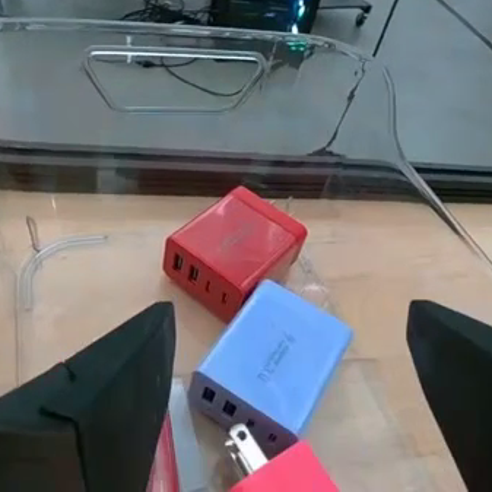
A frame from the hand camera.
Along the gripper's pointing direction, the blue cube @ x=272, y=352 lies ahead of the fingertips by 6 centimeters.
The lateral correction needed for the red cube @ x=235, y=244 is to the left.
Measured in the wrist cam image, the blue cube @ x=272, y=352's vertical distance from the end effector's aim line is 5 centimeters down.
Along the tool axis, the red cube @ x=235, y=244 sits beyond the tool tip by 11 centimeters.
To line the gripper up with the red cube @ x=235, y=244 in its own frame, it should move 2 centimeters left and 3 centimeters down.
